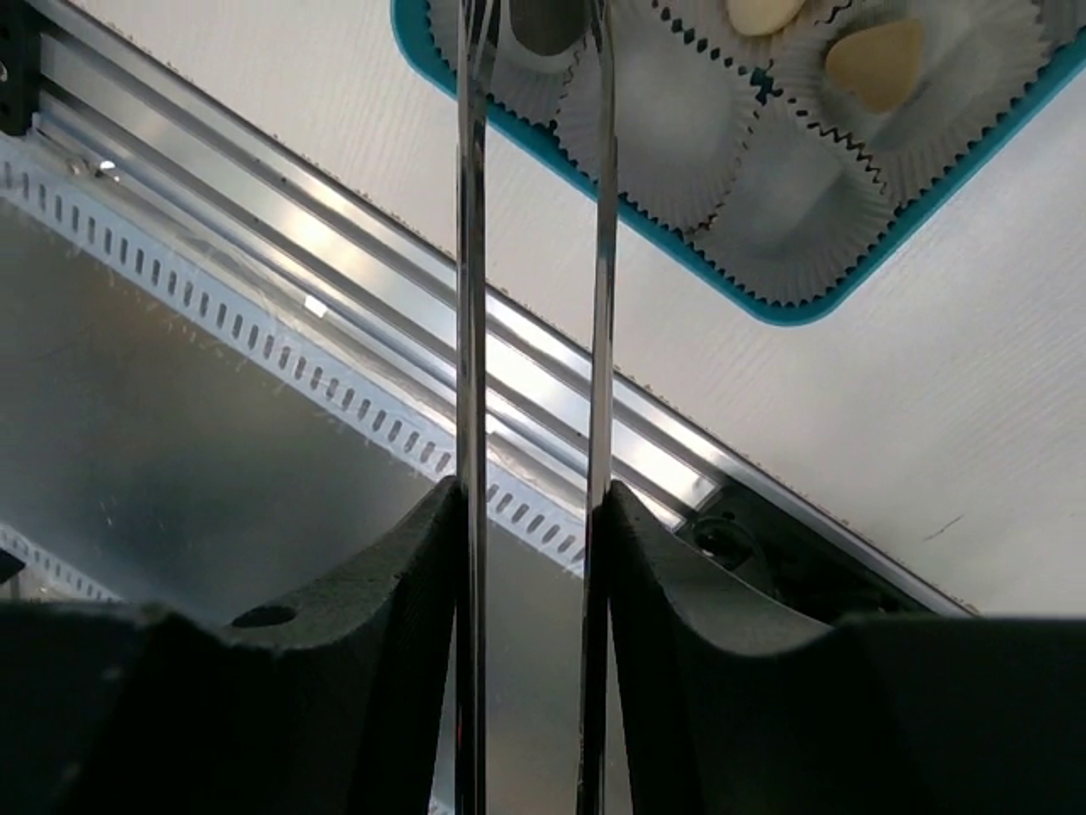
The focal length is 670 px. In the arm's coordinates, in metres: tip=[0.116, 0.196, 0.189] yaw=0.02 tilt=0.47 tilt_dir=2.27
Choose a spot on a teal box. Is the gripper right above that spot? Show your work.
Teal box: at (537, 140)
Where the gripper would land: (659, 266)
Gap right in the picture ≈ -0.042 m
Gap up in the picture ≈ 0.056 m
Picture right, in the arm's axes = (cos(yaw), sin(yaw)) = (cos(0.02), sin(0.02)) = (1.000, 0.020)
Picture up, in the arm's axes = (-sin(yaw), cos(yaw)) = (-0.020, 1.000)
Move = gap right × picture right + gap up × picture up = -0.042 × (1.000, 0.020) + 0.056 × (-0.020, 1.000) = (-0.043, 0.055) m
Goal = tip + move = (0.116, 0.196) + (-0.043, 0.055) = (0.073, 0.251) m
Length of the move = √((-0.043)² + 0.055²) = 0.070 m
Lined up (within 0.02 m)? 0.070 ≥ 0.02, so no
